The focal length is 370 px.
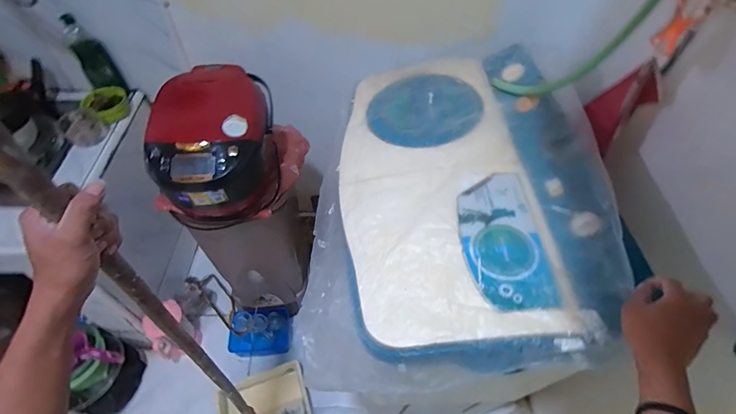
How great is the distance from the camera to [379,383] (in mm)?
593

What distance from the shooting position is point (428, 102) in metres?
0.903

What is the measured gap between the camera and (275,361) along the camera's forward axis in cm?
134.2

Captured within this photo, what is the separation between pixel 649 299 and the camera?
18.40 inches

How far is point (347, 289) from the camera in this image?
0.657 meters

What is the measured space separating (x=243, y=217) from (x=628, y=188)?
908 millimetres

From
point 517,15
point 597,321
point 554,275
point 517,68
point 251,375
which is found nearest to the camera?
point 597,321

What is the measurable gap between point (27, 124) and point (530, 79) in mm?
1415

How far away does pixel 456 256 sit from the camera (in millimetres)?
637

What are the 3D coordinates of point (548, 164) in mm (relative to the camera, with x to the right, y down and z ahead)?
(363, -86, 736)

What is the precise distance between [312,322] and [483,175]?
1.436 ft

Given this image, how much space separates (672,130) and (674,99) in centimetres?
5.8

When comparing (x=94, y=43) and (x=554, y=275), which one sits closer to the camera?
(x=554, y=275)

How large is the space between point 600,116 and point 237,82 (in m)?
0.830

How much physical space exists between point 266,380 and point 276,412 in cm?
11.1

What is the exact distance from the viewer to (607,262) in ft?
1.897

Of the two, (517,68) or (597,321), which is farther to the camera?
(517,68)

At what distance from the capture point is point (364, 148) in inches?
33.25

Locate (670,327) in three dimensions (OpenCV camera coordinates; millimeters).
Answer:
(349, 138, 421)

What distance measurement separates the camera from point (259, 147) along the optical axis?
2.697 feet

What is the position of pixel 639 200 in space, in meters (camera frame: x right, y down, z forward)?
(0.579, -0.014, 0.779)

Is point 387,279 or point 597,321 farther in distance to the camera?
point 387,279

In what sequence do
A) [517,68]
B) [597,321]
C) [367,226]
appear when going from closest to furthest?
[597,321], [367,226], [517,68]
